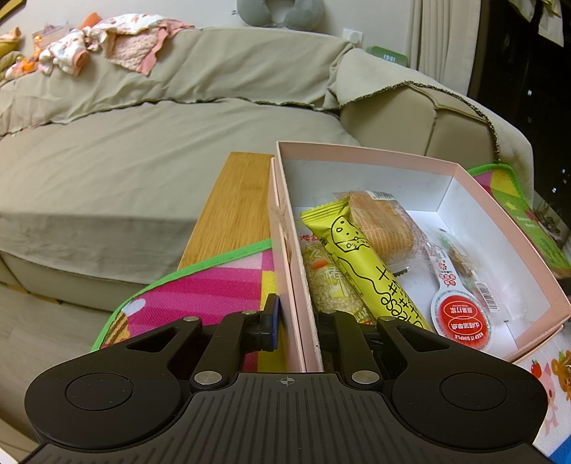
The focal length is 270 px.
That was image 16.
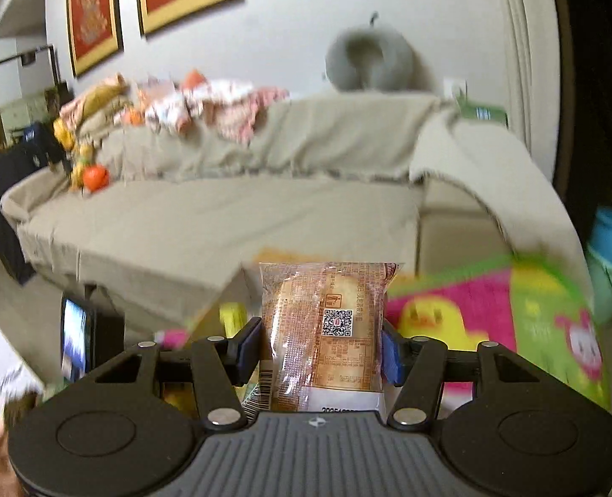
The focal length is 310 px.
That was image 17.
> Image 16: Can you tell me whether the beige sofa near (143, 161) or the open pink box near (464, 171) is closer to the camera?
Of the beige sofa near (143, 161) and the open pink box near (464, 171), nearest the camera position is the open pink box.
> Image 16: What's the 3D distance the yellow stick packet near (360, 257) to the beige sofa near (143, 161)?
The 3D distance between the yellow stick packet near (360, 257) and the beige sofa near (143, 161) comes to 470mm.
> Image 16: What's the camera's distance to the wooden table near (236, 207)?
The camera sees the wooden table near (236, 207) at a depth of 260mm.
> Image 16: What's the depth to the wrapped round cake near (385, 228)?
The wrapped round cake near (385, 228) has a depth from the camera of 184mm.
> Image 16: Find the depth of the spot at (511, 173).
The photo places the spot at (511, 173) at a depth of 350mm.
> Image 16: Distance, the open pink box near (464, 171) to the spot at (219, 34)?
Going straight from the open pink box near (464, 171) to the spot at (219, 34) covers 856mm.
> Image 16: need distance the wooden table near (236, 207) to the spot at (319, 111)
The distance separating the wooden table near (236, 207) and the spot at (319, 111) is roughly 670mm.
